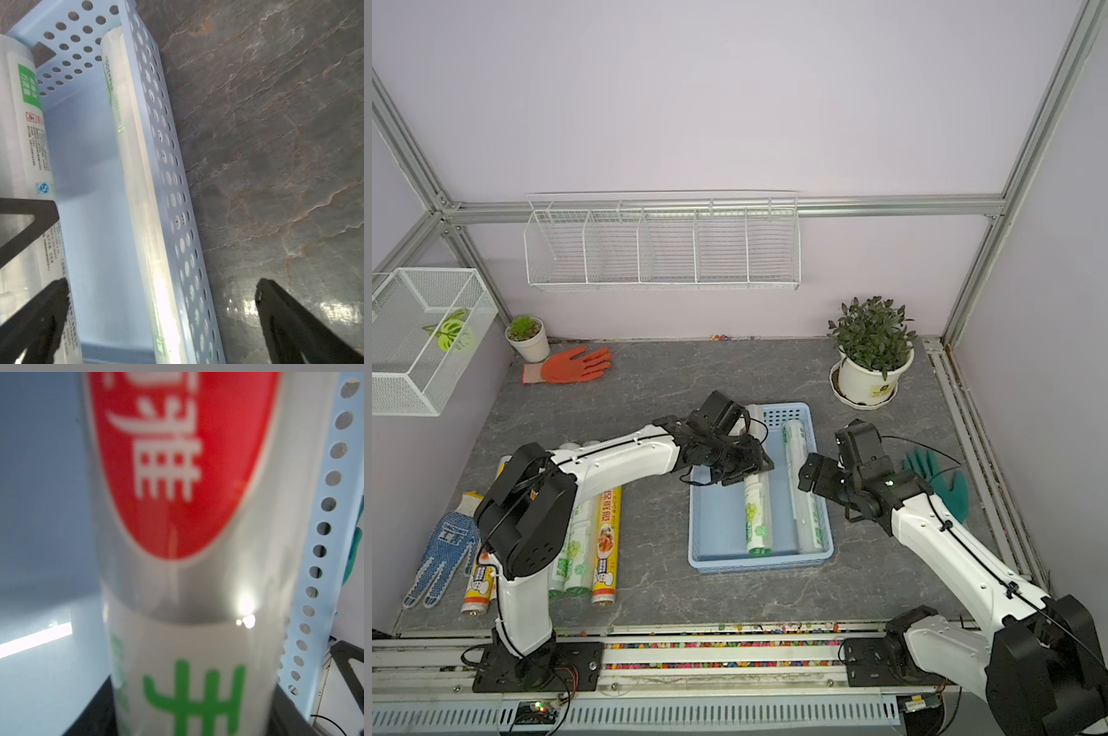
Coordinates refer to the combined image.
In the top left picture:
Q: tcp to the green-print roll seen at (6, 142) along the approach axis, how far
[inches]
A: 3.3 in
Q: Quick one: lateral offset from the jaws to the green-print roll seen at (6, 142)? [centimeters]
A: left: 11.5 cm
